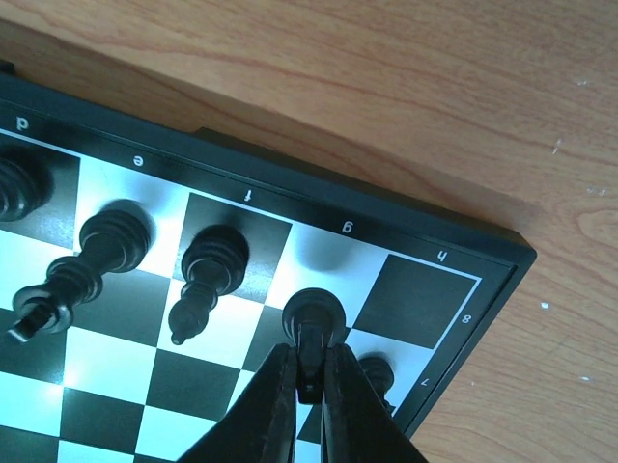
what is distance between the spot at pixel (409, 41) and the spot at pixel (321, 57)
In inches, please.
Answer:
1.0 in
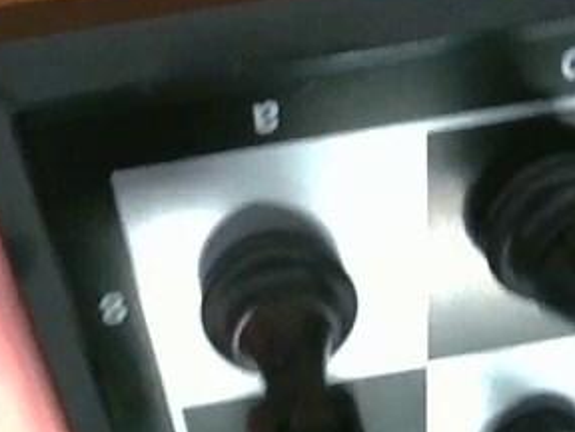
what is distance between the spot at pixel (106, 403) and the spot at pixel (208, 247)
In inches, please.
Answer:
1.0 in
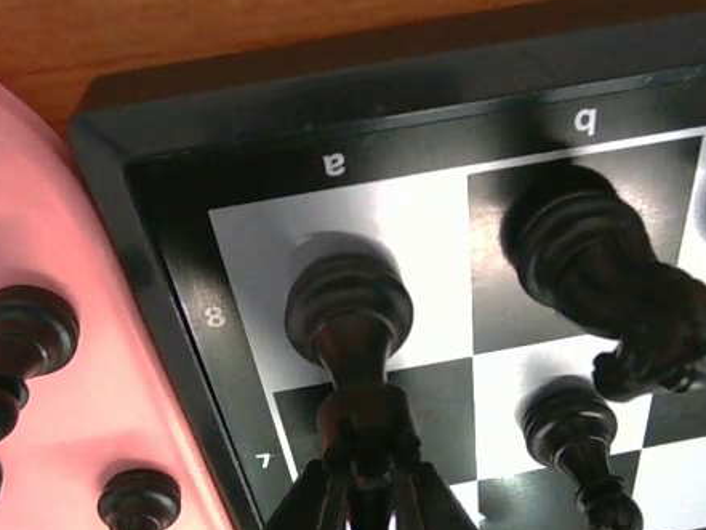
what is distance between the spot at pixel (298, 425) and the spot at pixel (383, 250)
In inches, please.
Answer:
1.4 in
